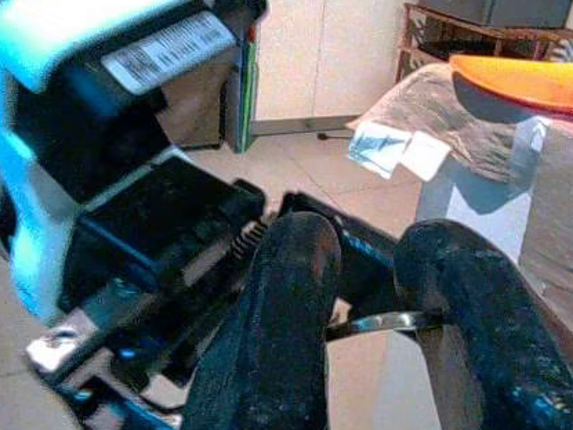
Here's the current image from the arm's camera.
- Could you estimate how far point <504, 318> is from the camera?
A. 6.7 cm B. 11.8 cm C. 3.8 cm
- A.
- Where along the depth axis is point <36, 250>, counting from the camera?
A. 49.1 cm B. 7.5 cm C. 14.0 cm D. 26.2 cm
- C.
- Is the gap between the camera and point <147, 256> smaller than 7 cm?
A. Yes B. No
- B.
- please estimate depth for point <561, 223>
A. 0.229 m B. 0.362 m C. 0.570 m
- C.
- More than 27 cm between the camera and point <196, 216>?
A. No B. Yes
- A.
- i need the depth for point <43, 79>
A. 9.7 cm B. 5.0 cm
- A.
